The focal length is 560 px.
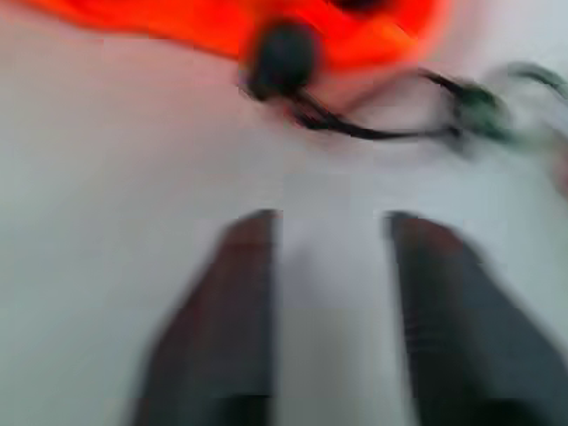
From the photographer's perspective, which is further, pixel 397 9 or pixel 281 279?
pixel 397 9

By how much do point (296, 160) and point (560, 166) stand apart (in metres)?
0.074

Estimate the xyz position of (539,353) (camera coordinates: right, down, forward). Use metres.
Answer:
(0.031, 0.017, 0.067)

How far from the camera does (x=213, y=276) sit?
0.076m

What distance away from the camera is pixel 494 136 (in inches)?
5.99

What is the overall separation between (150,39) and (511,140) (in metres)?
0.106

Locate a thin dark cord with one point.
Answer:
[396, 119]

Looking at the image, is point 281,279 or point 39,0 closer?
point 281,279

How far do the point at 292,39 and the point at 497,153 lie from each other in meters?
0.066

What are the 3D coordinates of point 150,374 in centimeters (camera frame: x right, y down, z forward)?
(-1.6, 1.9, 6.5)

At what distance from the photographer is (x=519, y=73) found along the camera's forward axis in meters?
0.166

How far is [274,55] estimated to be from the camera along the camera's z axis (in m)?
0.124

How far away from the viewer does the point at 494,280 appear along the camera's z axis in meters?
0.077

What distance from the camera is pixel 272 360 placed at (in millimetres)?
65

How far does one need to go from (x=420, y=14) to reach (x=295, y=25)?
0.037m

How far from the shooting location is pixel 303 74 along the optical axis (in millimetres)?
126

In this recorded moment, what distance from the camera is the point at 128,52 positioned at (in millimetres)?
155
